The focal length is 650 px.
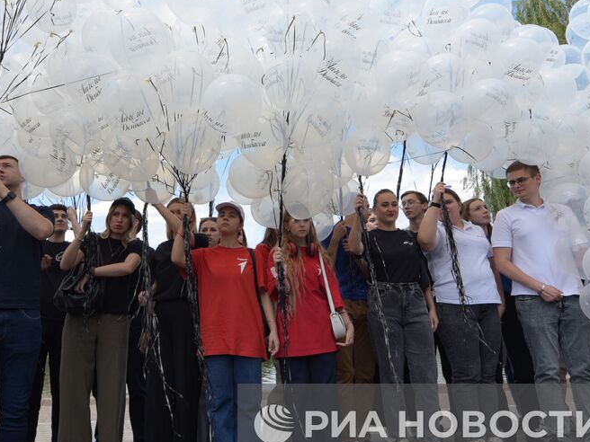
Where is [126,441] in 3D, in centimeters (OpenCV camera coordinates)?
(-149, 192, 579)

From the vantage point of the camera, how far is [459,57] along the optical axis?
417 centimetres

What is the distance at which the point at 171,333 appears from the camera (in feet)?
13.1

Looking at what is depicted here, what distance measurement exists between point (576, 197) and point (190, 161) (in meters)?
2.55

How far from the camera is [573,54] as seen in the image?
5.03 m

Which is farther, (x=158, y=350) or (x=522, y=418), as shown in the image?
(x=522, y=418)

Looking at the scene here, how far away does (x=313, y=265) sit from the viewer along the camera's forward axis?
13.3ft

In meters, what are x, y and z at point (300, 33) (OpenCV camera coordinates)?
(0.03, -1.08, 3.69)

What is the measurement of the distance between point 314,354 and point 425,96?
168 centimetres

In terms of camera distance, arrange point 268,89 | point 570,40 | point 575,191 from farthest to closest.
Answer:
point 570,40 > point 575,191 > point 268,89

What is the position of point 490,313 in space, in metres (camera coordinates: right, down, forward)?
(1.27, 0.60, 4.51)

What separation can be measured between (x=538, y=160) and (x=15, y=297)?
11.2ft

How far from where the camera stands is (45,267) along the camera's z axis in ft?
14.4

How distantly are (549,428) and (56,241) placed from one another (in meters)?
3.39

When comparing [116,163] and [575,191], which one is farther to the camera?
[575,191]

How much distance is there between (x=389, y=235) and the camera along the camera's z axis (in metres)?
4.44

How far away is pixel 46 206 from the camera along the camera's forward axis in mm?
4102

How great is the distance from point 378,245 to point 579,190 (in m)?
1.36

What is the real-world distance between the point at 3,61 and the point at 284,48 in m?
1.61

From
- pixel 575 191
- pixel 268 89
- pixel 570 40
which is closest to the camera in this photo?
pixel 268 89

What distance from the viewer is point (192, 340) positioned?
3.97 meters

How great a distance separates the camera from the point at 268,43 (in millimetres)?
3829

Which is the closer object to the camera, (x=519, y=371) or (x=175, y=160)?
(x=175, y=160)
